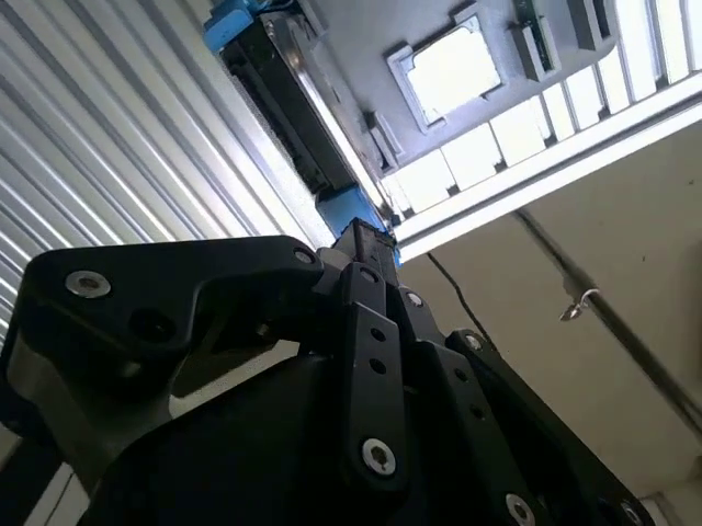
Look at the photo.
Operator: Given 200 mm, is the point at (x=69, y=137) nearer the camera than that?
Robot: No.
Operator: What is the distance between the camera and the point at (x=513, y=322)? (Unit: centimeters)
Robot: 132.6 cm.
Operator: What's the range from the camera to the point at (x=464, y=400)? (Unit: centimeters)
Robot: 8.5 cm.
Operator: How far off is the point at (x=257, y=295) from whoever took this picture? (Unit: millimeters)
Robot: 102 mm.
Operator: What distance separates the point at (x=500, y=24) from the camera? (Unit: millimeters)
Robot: 271 mm.
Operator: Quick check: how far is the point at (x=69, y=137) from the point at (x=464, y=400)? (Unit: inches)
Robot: 13.6 in.
